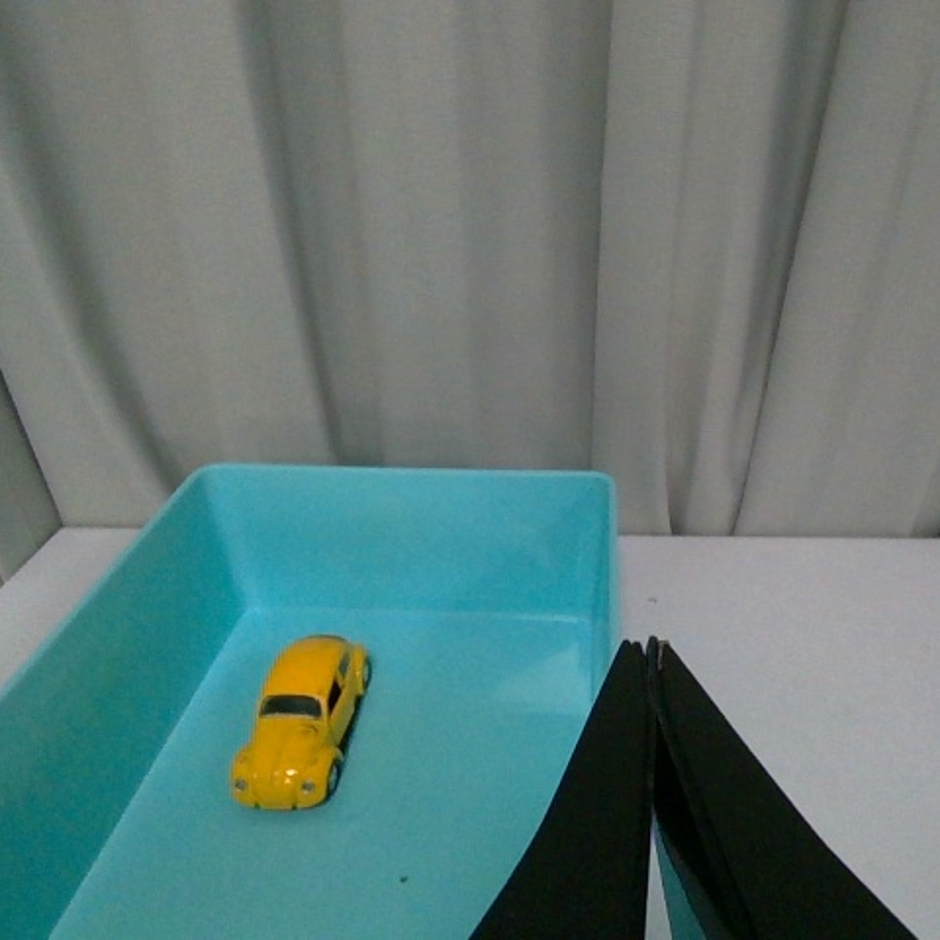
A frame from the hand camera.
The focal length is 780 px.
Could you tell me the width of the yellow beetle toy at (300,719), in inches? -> Something like 1.7 in.
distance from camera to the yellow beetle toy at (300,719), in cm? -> It's about 37.8 cm away.
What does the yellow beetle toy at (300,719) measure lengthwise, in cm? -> Probably 8.9 cm.
